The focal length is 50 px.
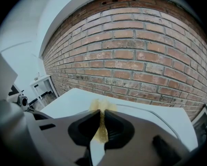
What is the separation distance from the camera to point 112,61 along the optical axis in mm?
306

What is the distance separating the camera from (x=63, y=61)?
0.523 metres

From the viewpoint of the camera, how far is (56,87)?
1.070 meters

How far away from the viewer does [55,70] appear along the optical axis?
72.1 centimetres

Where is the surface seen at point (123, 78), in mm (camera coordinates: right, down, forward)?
(126, -27, 322)

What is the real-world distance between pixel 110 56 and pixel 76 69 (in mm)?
357

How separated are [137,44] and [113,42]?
13.3cm

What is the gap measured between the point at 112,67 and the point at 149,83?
0.828ft

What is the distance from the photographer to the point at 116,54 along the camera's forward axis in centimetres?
28.1

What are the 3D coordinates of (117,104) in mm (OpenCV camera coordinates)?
(69, 101, 230)

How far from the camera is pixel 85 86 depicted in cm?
50.6

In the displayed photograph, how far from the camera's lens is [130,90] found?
1.079ft

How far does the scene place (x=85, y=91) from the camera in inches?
13.36

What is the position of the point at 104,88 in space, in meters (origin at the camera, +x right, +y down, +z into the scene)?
(0.008, 0.041, 0.412)

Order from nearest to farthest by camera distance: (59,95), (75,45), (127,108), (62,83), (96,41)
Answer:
1. (127,108)
2. (96,41)
3. (75,45)
4. (62,83)
5. (59,95)

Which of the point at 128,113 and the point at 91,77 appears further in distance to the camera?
the point at 91,77

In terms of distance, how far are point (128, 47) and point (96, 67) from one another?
236mm

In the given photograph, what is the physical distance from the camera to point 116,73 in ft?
1.065

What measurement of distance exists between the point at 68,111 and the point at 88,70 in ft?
1.060

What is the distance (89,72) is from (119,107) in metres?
0.337

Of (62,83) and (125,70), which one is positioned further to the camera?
(62,83)

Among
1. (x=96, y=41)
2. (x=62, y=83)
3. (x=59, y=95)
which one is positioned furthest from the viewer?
(x=59, y=95)

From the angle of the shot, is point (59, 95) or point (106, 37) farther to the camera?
point (59, 95)
